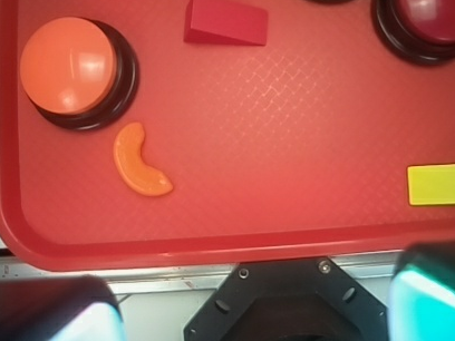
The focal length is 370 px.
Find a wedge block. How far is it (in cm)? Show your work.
Location: (225, 20)
Opposite edges: (185, 17), (267, 23)
Size in pixels = √((267 - 185)² + (23 - 17)²) = 82 px
Real size ≈ 6.3 cm
Depth = focal length · real size / size in pixels = 370 · 6.3 / 82 = 28.4 cm
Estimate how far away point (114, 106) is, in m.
0.270
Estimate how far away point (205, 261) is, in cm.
26.9
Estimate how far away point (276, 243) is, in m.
0.271
